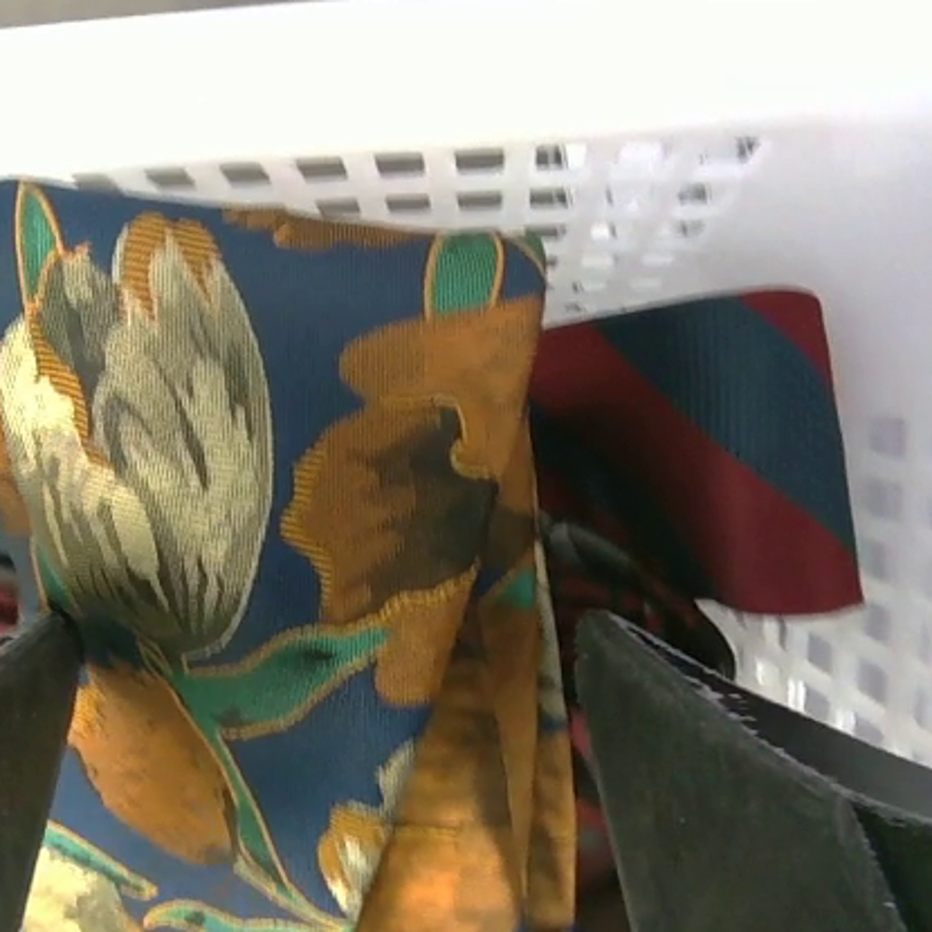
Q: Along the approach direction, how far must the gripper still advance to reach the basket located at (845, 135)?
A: Roughly 0.8 inches ahead of the tips.
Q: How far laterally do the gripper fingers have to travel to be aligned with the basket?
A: Probably 2.5 inches to the right.
